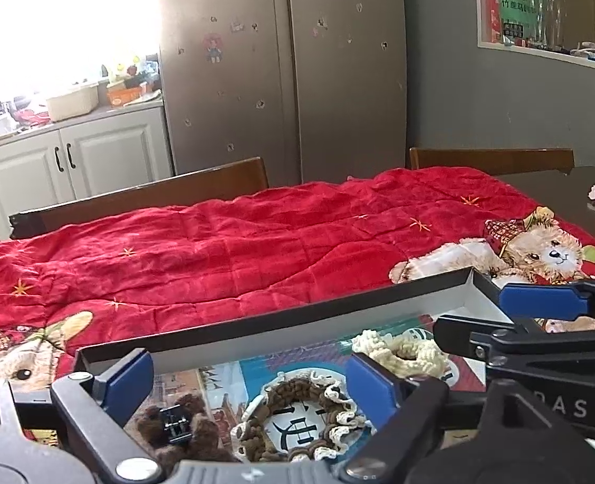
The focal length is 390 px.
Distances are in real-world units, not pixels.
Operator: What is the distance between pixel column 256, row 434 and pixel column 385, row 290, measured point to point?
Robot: 14.4 centimetres
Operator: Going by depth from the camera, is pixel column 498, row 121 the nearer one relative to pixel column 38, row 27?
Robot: yes
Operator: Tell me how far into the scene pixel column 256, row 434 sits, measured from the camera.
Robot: 20.3 centimetres
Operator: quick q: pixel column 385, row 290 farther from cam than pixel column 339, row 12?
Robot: no
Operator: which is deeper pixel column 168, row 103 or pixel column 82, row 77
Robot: pixel column 82, row 77
